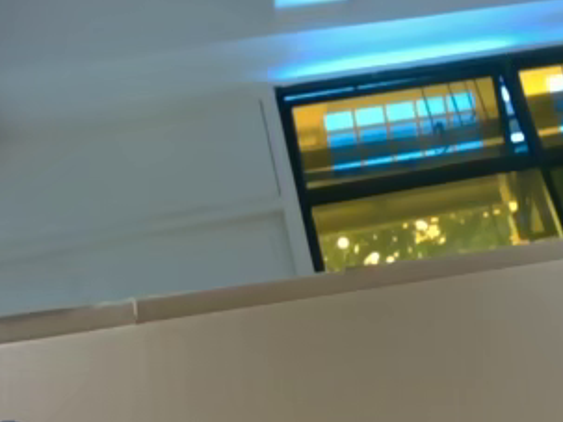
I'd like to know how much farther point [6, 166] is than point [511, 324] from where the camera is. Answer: 2.16 m.
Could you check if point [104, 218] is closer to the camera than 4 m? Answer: Yes.
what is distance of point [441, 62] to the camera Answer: 3.05 m.
